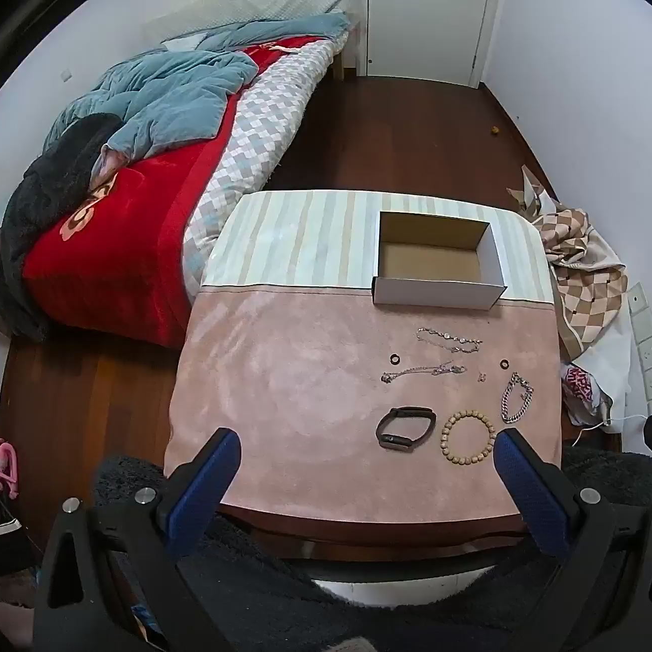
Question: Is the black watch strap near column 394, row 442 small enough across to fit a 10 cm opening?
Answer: yes

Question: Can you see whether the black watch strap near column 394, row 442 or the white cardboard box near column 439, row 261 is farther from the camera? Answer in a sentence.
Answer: It would be the white cardboard box.

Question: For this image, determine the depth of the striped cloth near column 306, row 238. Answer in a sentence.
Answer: It's 48.9 cm away.

